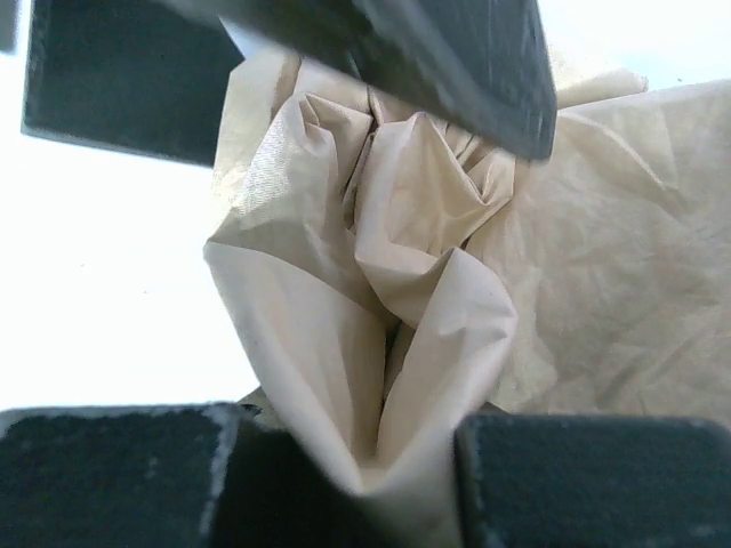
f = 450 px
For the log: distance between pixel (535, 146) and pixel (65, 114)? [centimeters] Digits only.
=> 12.4
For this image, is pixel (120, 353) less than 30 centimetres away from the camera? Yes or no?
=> Yes
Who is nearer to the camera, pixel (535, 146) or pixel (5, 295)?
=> pixel (535, 146)
